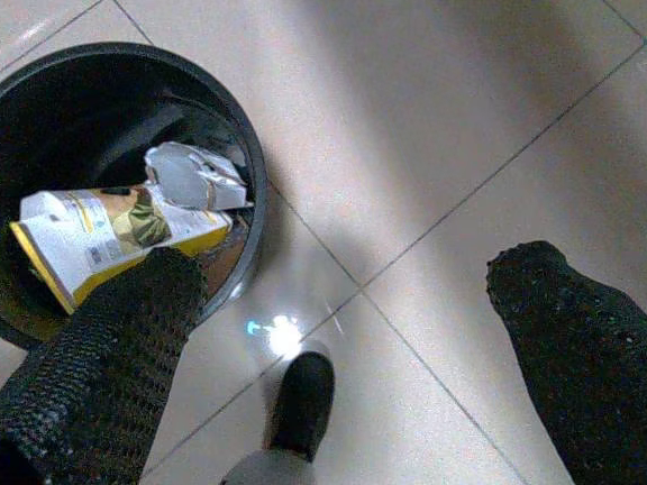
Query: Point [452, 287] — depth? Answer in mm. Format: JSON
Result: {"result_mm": 602}
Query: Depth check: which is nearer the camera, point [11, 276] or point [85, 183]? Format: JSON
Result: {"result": "point [11, 276]"}
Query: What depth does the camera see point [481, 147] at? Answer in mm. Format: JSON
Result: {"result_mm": 622}
